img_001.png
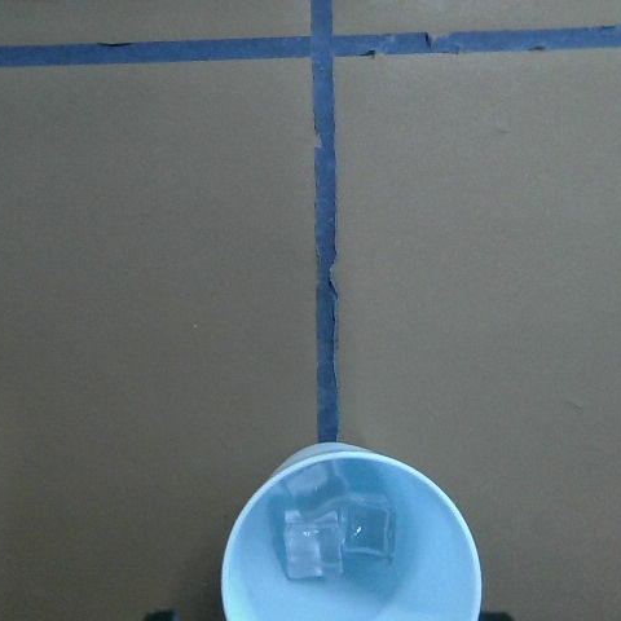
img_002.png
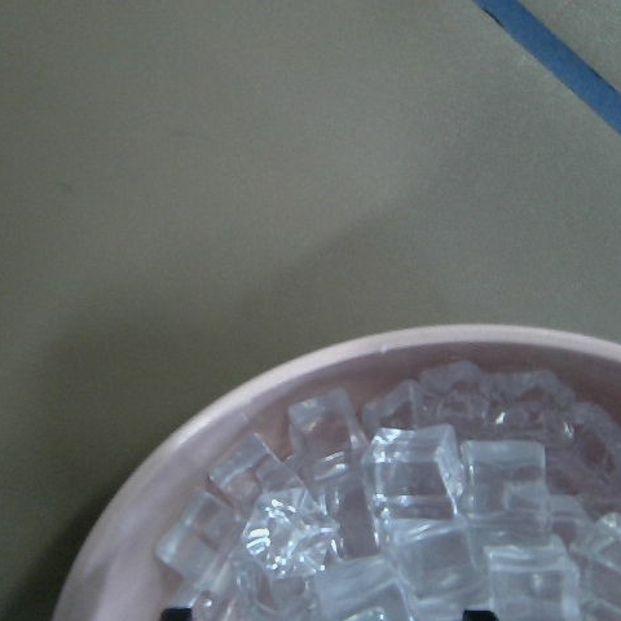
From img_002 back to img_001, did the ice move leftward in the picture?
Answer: yes
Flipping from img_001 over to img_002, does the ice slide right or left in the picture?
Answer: right
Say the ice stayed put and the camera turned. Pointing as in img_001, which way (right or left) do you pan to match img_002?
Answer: left
